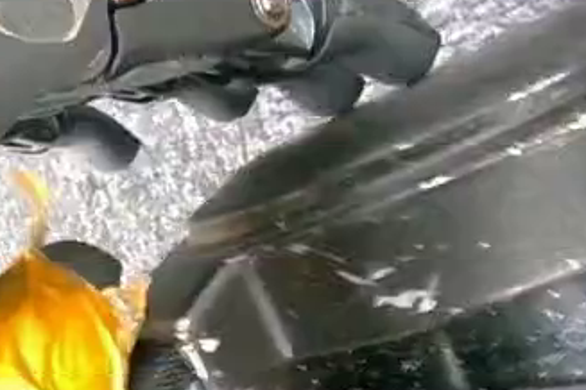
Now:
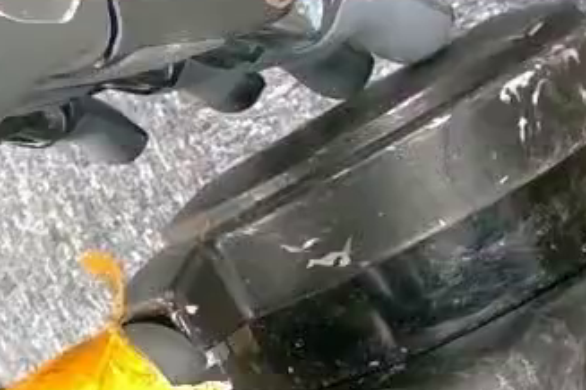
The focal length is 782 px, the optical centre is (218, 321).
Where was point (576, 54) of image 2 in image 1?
out of view
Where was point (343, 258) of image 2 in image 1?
[425, 300]
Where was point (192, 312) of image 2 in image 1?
[211, 349]
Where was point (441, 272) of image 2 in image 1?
[561, 331]
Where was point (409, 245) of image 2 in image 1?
[522, 291]
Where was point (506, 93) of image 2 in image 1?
out of view
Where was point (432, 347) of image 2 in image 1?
out of view
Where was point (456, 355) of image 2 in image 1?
out of view
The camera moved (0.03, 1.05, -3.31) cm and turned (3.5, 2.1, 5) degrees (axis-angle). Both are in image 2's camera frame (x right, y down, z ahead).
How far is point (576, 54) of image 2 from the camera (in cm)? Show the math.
Same point in image 1: out of view, so can't triangulate
Depth ~ 11.6 cm
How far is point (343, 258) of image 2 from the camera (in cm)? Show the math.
Same point in image 1: (425, 300)
Lens distortion: small
Without the rotation = (425, 300) rotated by (-3.5, -2.1, -5) degrees = (394, 331)
Disparity in y = 331 - 258 = 73 px
Pixels from centre = 331 - 321 = 10 px
Depth = (focal length * move down - pixels from centre * move ahead) / disparity = (782 * 1.05 - 10 * (-3.31)) / 73 = (821.1 - (-33.1)) / 73 = 854.2 / 73 = 11.7 cm
